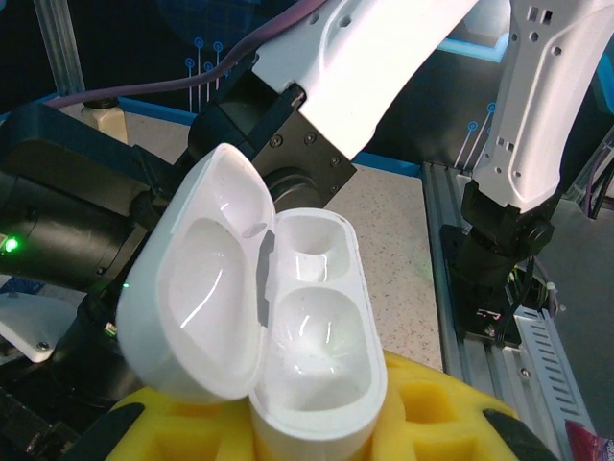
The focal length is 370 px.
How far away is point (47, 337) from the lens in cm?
20.8

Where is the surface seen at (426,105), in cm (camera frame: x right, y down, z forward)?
(21.4, -22.3, 66.7)

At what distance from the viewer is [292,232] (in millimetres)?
87

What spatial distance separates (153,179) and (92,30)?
71.4 cm

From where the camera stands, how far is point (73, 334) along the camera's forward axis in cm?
19.9

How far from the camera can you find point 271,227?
8.2 cm

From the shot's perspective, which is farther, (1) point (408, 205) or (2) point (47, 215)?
(1) point (408, 205)

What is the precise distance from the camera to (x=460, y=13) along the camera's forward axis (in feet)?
0.593

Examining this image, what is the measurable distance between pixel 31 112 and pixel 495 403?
17.9 centimetres

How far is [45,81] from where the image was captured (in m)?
0.714

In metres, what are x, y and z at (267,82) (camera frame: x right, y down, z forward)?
(-0.019, -0.070, 0.177)

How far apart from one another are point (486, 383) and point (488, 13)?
0.531m

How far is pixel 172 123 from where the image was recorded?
68.9cm

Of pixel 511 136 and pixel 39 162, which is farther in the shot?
pixel 511 136

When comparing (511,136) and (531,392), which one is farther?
(531,392)

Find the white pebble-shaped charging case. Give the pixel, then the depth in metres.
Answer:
(307, 336), 0.063 metres

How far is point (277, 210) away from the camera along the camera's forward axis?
165 millimetres

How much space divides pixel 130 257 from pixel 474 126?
0.655m
